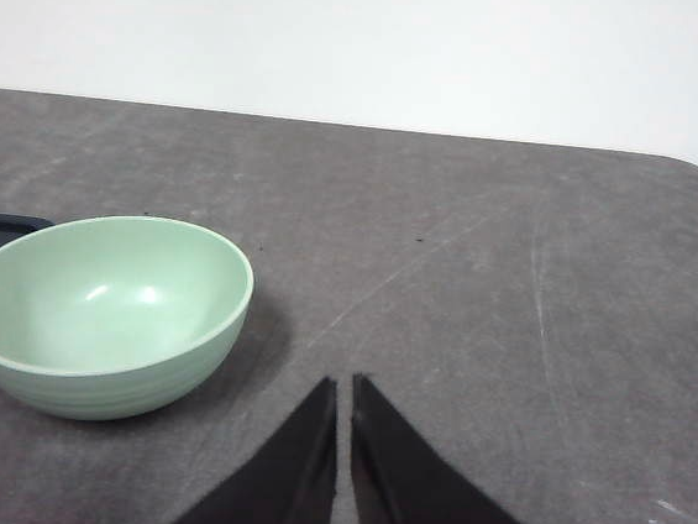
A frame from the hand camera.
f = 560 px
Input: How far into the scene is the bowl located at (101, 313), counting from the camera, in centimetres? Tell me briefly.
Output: About 33.1 cm from the camera.
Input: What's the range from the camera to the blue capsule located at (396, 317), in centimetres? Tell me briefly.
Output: I can't spot any blue capsule.
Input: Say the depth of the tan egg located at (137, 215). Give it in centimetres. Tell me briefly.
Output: I don't see the tan egg anywhere in the frame.
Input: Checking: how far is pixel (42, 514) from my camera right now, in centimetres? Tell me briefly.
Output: 22.8 cm, roughly.
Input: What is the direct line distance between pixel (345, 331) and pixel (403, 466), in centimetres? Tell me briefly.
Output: Somewhere around 26.8 cm.
